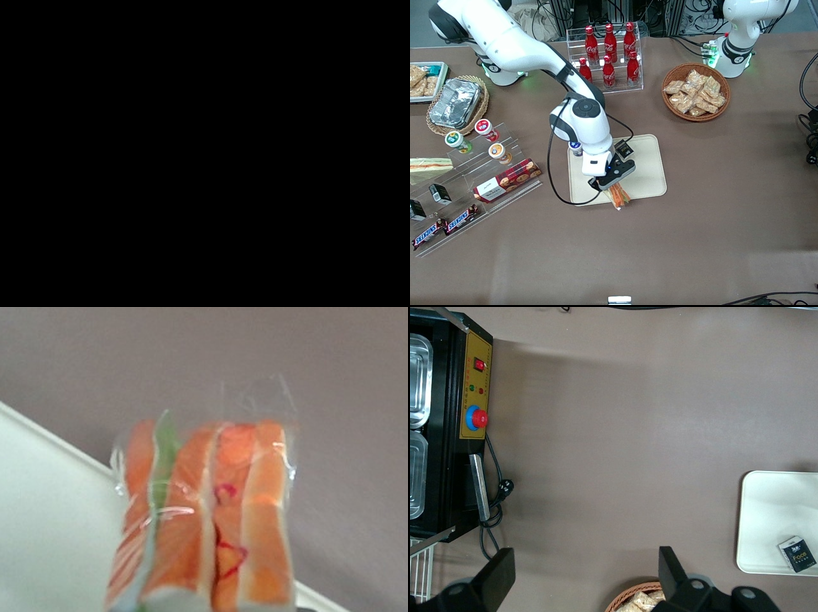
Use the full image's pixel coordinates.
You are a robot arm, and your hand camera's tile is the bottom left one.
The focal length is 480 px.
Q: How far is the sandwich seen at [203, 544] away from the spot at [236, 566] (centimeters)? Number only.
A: 0.9
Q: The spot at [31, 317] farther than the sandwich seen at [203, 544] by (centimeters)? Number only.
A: 21.0
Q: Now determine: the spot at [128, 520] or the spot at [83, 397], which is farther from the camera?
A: spot at [83, 397]
